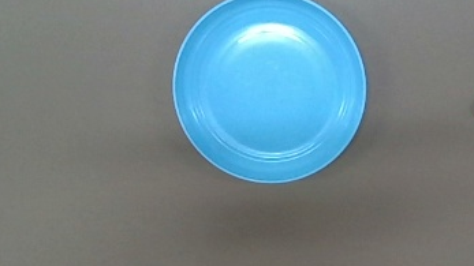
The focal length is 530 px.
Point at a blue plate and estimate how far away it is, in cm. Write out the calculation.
Position in the image: (268, 78)
Endpoints: (174, 86), (365, 86)
Size in pixels = 365 - 174 = 191 px
Actual size: about 19.6 cm
Distance = focal length * actual size / size in pixels = 530 * 19.6 / 191 = 54.4 cm
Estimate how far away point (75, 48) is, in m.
0.556
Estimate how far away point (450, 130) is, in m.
0.572
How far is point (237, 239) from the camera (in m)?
0.598
